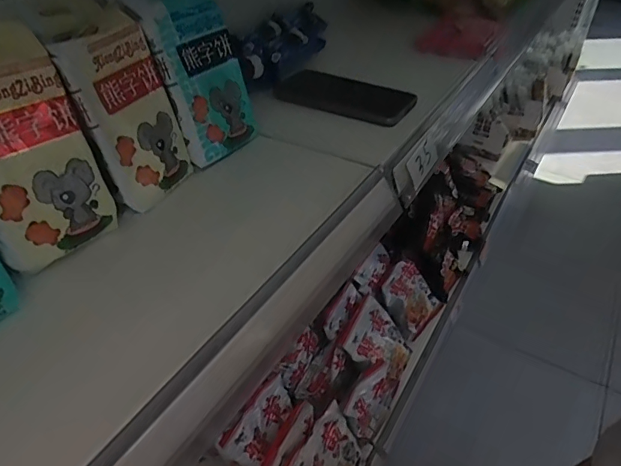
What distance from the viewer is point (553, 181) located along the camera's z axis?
1856 mm

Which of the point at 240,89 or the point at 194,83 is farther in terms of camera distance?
the point at 240,89

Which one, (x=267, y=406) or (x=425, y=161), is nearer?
(x=425, y=161)

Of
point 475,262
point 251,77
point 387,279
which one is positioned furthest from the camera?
point 475,262

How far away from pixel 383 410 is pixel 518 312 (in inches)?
31.31

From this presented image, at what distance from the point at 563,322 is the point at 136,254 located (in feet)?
4.439

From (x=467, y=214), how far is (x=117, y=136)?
101.0cm

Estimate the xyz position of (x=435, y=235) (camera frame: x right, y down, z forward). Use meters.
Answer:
(0.271, 0.005, 1.040)

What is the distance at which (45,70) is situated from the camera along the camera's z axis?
33.2 cm

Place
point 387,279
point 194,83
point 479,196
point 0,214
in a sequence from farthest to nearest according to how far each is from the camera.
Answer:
point 479,196 → point 387,279 → point 194,83 → point 0,214

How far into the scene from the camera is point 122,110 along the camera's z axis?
38.4cm

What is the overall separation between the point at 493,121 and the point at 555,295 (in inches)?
22.44

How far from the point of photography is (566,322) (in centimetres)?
139.6

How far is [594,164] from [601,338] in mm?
986

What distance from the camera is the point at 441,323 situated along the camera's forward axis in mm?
1009

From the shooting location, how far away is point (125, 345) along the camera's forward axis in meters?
0.359

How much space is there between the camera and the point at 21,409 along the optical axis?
1.062 ft

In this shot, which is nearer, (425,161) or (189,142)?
(189,142)

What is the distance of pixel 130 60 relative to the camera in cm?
38.8

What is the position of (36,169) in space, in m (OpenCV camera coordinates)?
(-0.189, -0.044, 0.331)

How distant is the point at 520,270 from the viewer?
1370 mm

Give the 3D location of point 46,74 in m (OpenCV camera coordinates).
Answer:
(-0.183, -0.109, 0.332)

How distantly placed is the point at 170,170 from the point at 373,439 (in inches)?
22.14
